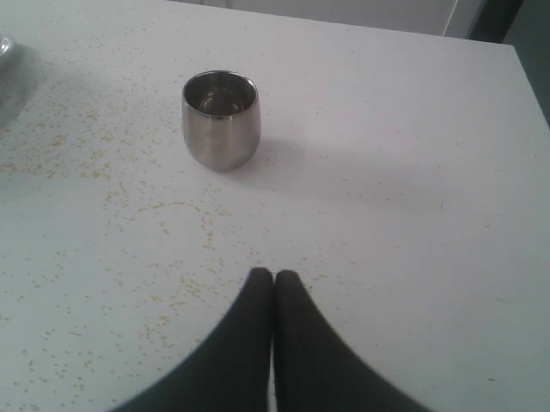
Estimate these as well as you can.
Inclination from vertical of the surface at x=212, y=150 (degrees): 2
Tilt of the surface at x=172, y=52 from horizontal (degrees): 0
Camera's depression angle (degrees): 52
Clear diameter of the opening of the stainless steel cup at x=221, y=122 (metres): 0.063
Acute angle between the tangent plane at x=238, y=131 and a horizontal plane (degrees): 90
